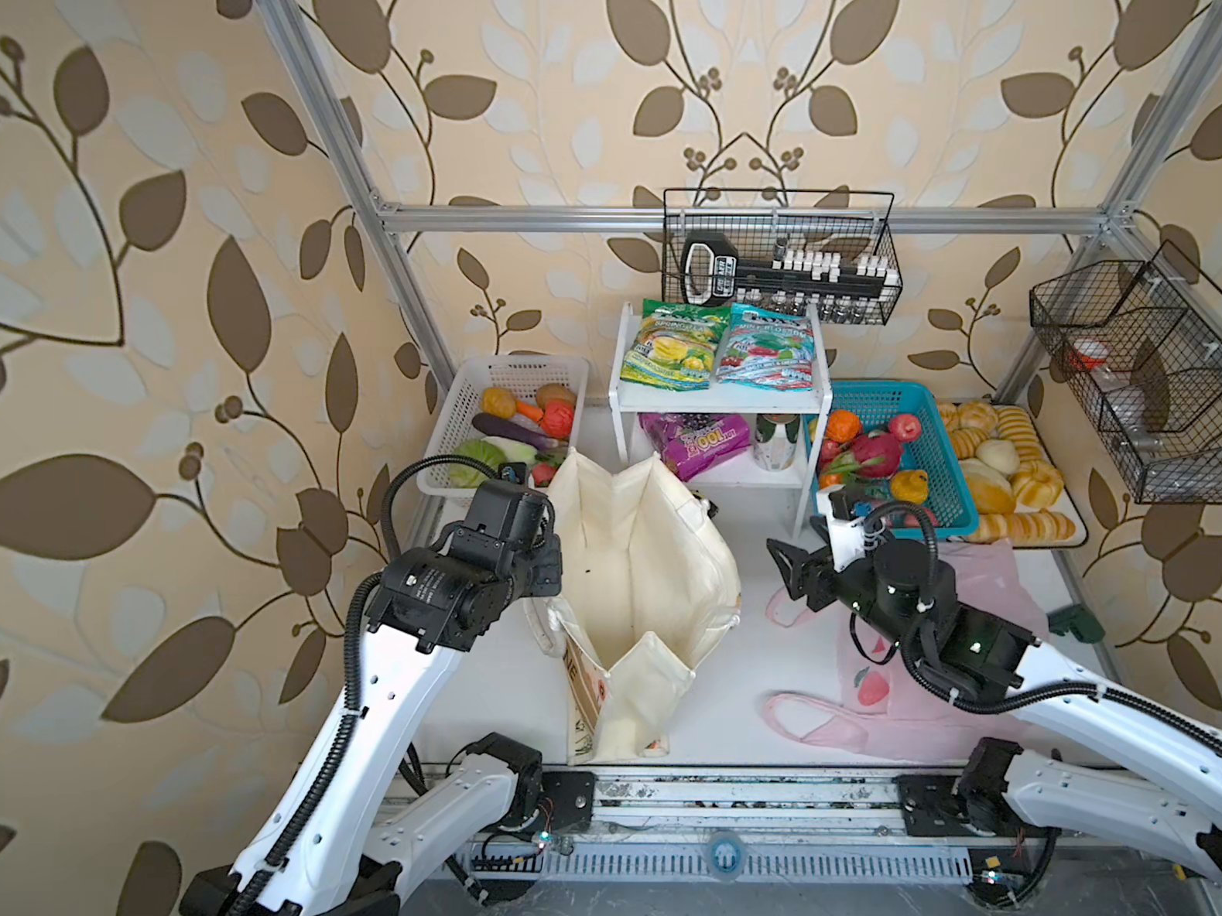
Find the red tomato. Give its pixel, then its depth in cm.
(558, 419), 109.1 cm
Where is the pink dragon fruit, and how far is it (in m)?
(878, 456), 1.028 m
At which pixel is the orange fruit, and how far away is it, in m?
(843, 425), 1.048 m
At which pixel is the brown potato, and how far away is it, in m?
(497, 401), 1.140 m
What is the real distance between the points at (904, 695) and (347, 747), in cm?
68.4
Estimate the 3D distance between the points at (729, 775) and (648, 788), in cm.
11.1
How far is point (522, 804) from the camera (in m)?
0.664
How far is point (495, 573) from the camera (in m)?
0.491
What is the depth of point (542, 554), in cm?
62.1
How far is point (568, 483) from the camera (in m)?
0.748
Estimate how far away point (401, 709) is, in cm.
40.9
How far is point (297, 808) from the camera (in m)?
0.382
